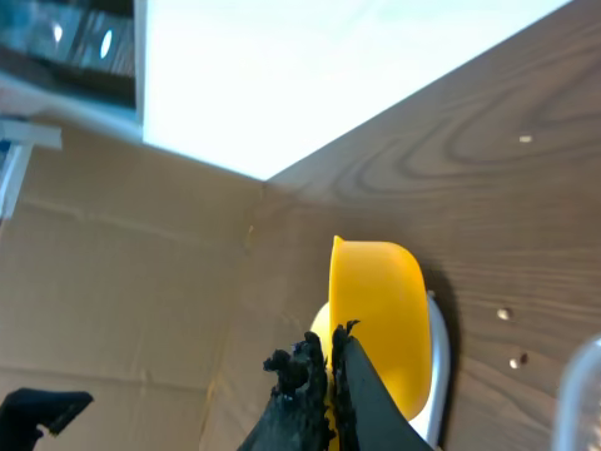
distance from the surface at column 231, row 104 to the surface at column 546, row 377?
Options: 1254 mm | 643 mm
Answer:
643 mm
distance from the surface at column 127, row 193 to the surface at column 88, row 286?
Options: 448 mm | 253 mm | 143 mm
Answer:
253 mm
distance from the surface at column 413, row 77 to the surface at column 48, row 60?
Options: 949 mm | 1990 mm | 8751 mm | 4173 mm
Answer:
949 mm
